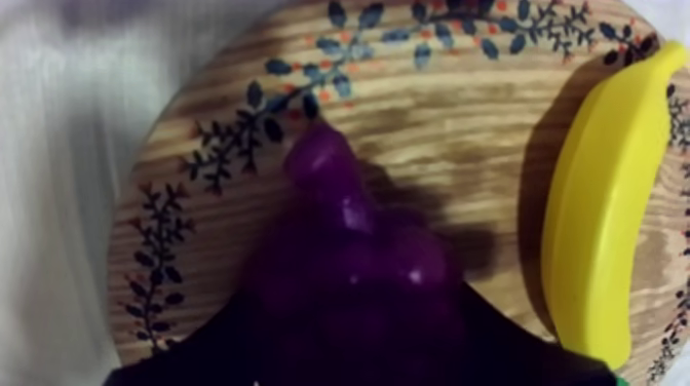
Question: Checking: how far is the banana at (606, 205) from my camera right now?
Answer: 10.7 centimeters

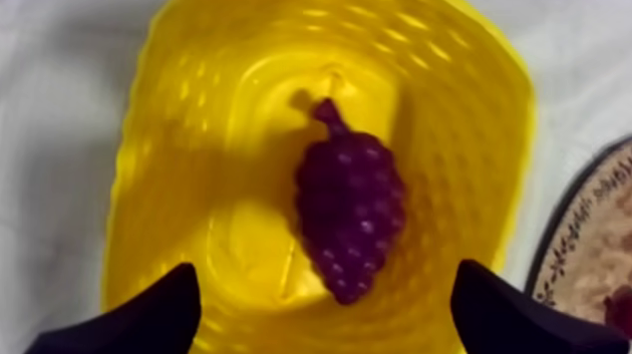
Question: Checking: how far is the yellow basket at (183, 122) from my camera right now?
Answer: 22.0 centimeters

